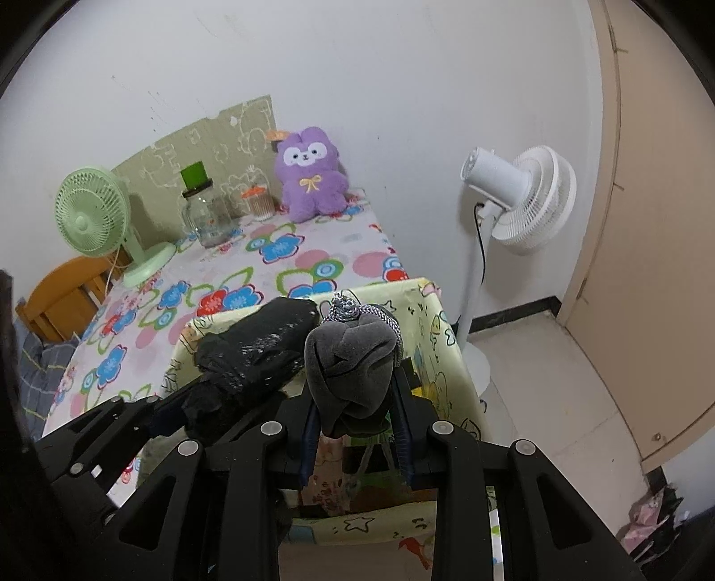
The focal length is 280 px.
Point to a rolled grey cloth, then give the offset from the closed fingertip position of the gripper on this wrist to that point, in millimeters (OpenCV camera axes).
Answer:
(352, 352), offset (-2, -21, -39)

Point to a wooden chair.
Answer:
(67, 291)

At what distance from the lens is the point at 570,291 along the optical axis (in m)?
0.95

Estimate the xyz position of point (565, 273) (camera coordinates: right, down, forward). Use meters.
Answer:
(0.911, -0.144, 0.932)

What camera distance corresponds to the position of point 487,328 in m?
1.13

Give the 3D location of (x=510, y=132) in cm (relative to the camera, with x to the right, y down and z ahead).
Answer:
(43.4, -48.8, 56.5)

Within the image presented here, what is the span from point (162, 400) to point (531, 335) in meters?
1.31

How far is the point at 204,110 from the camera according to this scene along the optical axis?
1.442ft

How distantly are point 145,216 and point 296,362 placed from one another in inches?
29.38

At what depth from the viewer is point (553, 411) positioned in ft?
2.59

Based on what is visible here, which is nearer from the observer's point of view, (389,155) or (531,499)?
(531,499)

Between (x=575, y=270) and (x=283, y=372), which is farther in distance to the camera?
(x=575, y=270)

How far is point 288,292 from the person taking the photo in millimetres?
361

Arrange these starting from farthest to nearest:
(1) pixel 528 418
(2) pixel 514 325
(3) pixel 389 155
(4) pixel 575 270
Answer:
(2) pixel 514 325, (4) pixel 575 270, (1) pixel 528 418, (3) pixel 389 155

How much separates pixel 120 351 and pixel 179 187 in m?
0.44

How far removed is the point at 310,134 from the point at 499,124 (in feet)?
1.66

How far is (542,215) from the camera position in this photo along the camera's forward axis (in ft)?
1.42

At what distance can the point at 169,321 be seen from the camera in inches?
14.46

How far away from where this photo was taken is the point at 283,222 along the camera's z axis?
0.54 meters
